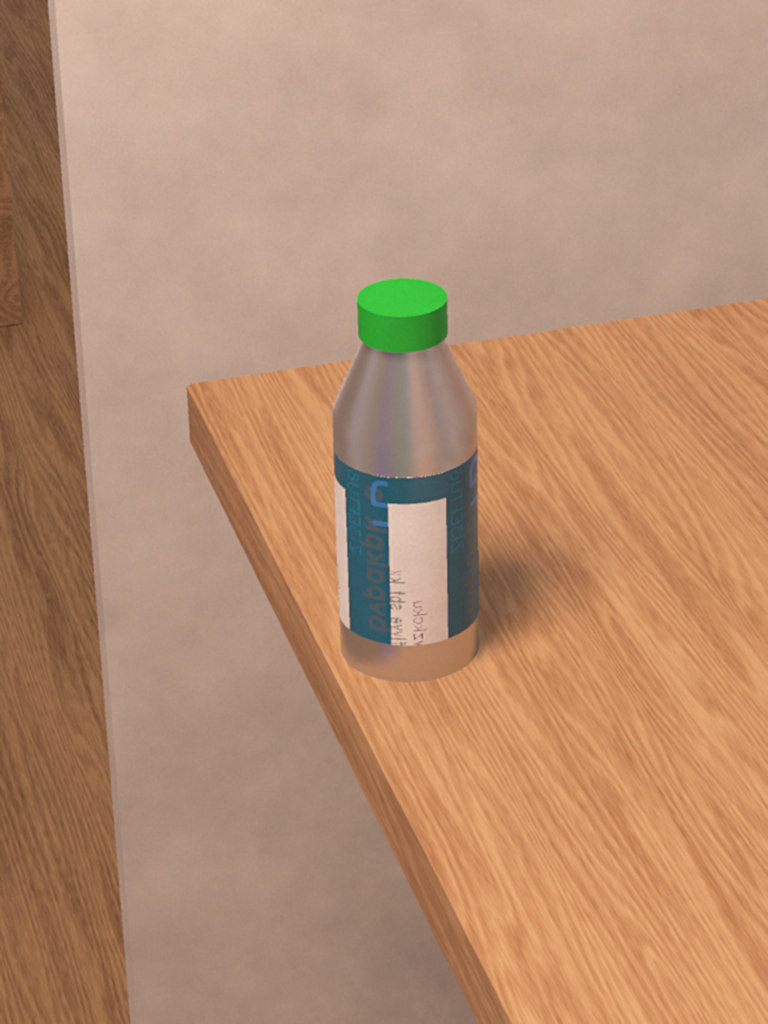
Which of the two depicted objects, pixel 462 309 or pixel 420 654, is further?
pixel 462 309

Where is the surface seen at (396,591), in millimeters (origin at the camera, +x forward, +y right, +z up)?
(1028, 4, -27)

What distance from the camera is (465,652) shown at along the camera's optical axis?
105.1 cm

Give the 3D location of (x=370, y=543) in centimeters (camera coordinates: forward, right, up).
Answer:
(102.3, -0.5, -1.1)

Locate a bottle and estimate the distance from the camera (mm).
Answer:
(406,491), 1009 mm

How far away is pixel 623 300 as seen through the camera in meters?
1.53

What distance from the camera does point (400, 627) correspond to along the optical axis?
1.03 meters

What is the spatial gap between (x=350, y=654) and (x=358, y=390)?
10.2 cm

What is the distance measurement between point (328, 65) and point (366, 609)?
1.495 feet

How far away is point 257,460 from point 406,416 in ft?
0.65

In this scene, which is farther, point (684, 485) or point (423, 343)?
point (684, 485)

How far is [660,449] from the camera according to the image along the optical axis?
119.0 centimetres

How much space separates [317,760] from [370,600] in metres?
0.58

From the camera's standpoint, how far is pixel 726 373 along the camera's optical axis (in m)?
1.25

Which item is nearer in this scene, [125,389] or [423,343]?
[423,343]

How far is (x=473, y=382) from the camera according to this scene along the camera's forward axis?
4.081ft

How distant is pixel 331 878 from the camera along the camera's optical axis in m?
1.65

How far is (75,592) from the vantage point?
2.86m
